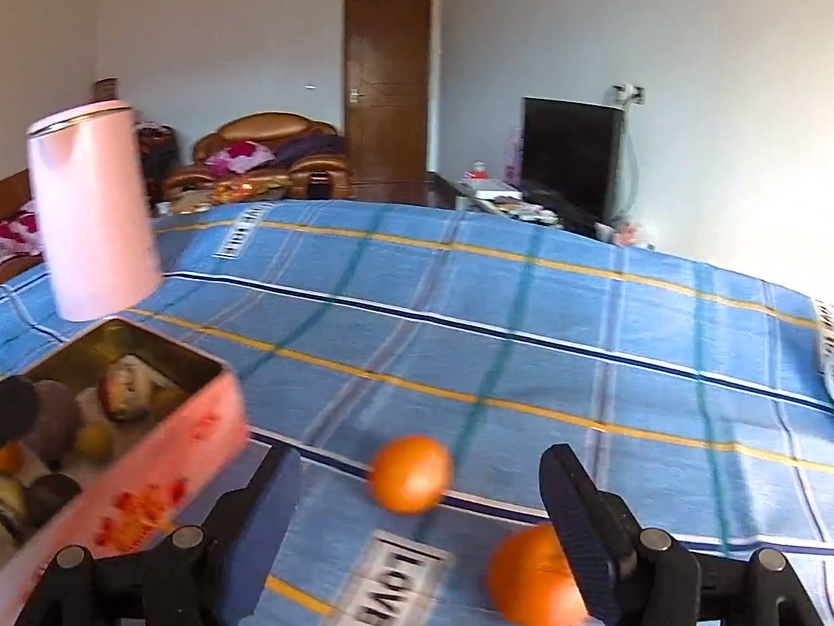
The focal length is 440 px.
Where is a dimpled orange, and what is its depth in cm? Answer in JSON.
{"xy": [411, 470], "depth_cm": 19.0}
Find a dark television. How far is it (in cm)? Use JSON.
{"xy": [572, 142], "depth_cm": 153.9}
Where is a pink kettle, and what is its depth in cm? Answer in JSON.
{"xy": [85, 170], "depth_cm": 29.7}
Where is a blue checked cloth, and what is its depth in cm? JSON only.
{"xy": [360, 323], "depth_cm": 34.8}
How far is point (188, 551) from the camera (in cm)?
6.6
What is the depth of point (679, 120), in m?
1.143
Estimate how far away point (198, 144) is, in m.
3.273
